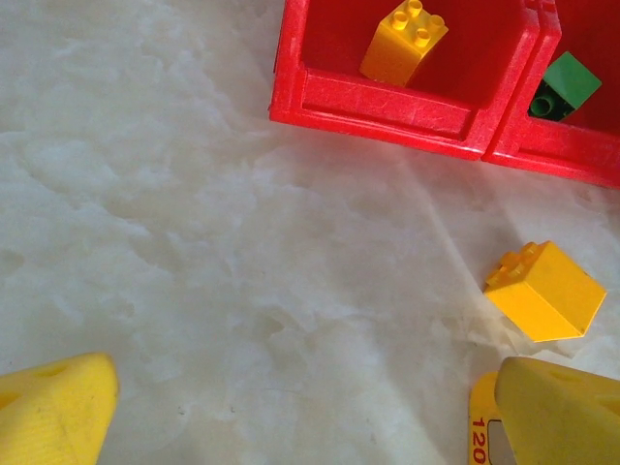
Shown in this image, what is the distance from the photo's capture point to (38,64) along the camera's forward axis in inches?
8.11

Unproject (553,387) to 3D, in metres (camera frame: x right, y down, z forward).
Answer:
(0.049, 0.030, 0.074)

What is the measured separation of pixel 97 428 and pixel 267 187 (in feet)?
0.472

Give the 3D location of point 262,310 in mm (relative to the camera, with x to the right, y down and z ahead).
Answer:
(-20, 36, 185)

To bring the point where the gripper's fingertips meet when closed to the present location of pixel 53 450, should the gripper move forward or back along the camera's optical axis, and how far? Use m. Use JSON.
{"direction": "back", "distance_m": 0.022}

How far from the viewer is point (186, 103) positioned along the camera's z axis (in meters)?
0.217

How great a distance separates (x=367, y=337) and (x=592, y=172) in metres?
0.166

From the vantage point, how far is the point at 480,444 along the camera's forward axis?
6.87 inches

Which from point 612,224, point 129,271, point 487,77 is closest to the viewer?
point 129,271

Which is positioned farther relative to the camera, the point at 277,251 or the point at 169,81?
the point at 169,81

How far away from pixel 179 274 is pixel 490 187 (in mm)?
194

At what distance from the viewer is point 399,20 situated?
0.692 feet

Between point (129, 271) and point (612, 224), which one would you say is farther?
point (612, 224)

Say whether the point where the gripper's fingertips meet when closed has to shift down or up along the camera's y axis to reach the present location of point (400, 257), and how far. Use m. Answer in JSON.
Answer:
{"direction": "up", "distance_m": 0.022}

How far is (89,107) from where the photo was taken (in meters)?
0.204

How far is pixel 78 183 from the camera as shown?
0.188m

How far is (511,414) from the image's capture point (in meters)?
0.089

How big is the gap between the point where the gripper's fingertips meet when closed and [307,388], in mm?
91

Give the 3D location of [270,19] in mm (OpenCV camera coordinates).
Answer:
(-22, -144, 252)

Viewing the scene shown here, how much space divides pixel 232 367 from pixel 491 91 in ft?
0.616

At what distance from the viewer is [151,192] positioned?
194 mm

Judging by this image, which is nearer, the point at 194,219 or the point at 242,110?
the point at 194,219

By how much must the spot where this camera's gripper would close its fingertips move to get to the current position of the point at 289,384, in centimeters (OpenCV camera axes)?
(-0.8, 3.4, 8.2)

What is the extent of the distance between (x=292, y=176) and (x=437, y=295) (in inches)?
4.07

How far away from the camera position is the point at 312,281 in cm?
19.6

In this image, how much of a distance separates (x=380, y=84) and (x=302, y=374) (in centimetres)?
14.8

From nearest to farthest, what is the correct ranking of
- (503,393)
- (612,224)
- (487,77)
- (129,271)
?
1. (503,393)
2. (129,271)
3. (487,77)
4. (612,224)
